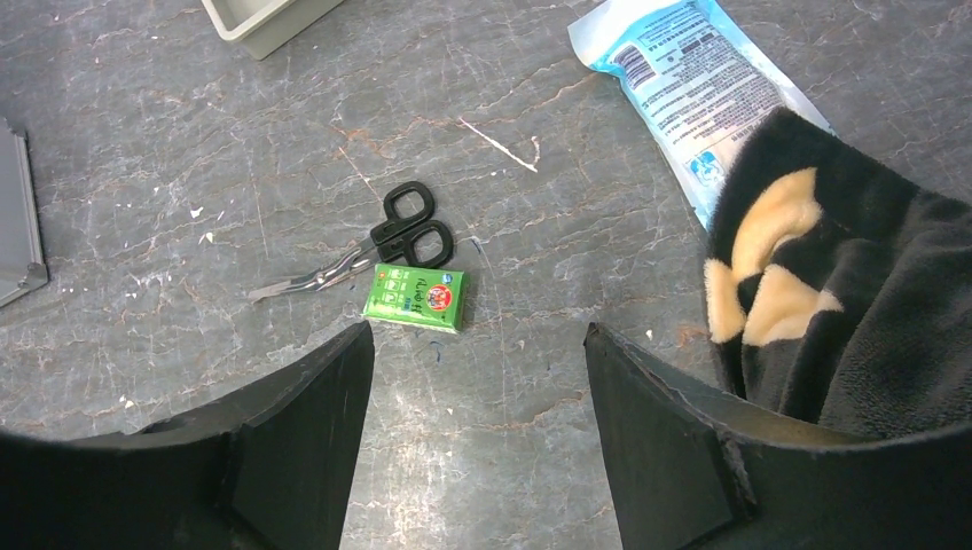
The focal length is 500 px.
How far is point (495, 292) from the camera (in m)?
0.303
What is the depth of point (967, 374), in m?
0.130
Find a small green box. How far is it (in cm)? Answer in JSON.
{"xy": [416, 295], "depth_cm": 29.3}
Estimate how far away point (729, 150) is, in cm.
27.8
